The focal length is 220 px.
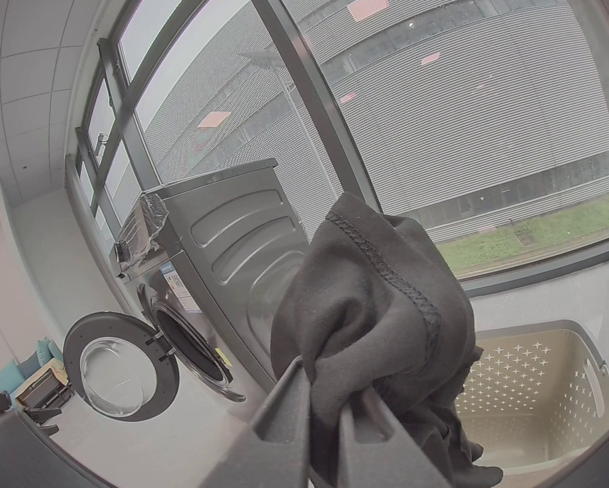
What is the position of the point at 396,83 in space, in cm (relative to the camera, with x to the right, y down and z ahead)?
(32.8, -58.8, 65.9)

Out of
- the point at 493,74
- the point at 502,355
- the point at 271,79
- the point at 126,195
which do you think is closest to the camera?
the point at 502,355

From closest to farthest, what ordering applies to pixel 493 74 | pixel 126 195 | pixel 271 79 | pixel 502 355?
pixel 502 355
pixel 493 74
pixel 271 79
pixel 126 195

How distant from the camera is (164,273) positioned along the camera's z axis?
0.40 metres

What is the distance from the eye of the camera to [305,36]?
685 millimetres

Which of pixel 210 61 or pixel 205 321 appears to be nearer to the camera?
pixel 205 321

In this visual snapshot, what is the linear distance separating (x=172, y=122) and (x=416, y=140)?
1.50 metres

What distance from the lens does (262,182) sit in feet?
1.90

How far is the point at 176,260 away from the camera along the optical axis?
0.36 m

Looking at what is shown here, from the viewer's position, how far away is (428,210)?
834 millimetres

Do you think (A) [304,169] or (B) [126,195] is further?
(B) [126,195]

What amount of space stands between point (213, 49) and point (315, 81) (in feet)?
2.37

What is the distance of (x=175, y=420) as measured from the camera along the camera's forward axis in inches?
35.03

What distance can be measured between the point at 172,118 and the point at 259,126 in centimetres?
78.8

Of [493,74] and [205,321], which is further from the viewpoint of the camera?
[493,74]

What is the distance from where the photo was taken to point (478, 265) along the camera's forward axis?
2.702 ft

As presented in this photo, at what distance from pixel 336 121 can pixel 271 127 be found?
13.25 inches

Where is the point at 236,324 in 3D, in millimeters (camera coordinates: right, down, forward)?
(-136, 159, 423)

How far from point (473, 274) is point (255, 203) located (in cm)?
97.1

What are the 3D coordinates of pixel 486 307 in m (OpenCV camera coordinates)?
(0.744, 0.268, 0.726)

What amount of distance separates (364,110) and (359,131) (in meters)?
0.09

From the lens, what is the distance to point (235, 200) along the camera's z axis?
19.52 inches

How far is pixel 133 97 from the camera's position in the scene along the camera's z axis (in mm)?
1355
